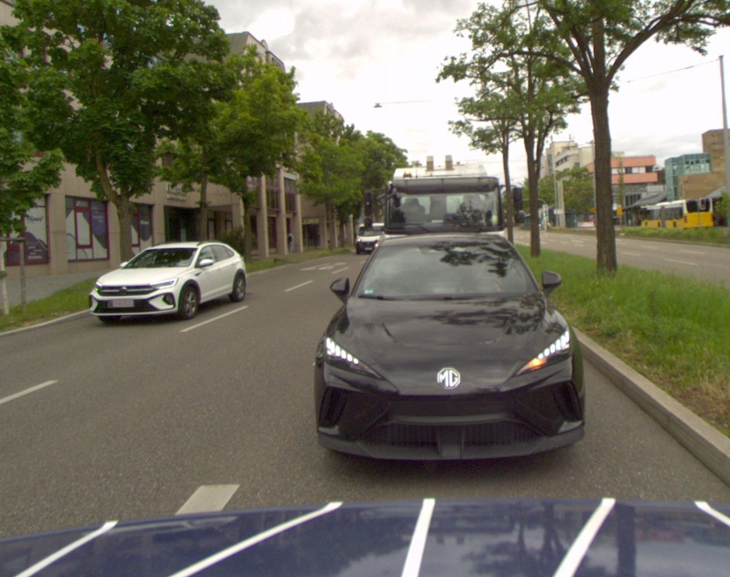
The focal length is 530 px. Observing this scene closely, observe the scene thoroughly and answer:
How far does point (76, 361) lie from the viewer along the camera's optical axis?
330 inches

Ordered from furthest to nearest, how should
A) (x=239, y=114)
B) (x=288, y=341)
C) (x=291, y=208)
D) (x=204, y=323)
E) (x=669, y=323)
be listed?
1. (x=291, y=208)
2. (x=239, y=114)
3. (x=204, y=323)
4. (x=288, y=341)
5. (x=669, y=323)

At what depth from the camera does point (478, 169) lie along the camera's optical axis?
11.4 meters

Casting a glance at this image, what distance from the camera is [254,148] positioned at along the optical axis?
78.6 feet

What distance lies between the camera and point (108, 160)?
1614 centimetres

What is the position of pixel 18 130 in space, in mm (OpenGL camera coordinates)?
(-7291, 3428, -12107)

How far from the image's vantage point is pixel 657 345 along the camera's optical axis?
560 cm

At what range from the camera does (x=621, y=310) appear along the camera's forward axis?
7921 mm

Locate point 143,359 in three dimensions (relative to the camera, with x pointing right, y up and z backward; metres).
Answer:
(-3.07, -0.96, -8.17)

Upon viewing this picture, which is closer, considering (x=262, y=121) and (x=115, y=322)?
(x=115, y=322)

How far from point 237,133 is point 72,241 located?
9.79 m

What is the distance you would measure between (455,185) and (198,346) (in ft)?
16.4

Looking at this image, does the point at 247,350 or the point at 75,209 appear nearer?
the point at 247,350

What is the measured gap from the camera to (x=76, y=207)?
1032 inches

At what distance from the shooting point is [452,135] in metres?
20.7

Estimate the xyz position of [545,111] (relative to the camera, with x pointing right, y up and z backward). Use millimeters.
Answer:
(5761, 5584, -15720)

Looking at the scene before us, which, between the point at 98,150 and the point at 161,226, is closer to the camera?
the point at 98,150

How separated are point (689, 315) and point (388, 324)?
15.4 feet

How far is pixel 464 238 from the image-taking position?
356 inches

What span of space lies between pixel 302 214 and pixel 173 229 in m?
12.3

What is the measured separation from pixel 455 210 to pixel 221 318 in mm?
5424

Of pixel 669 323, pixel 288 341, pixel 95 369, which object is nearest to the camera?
pixel 669 323

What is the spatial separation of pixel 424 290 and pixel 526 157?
1613 centimetres
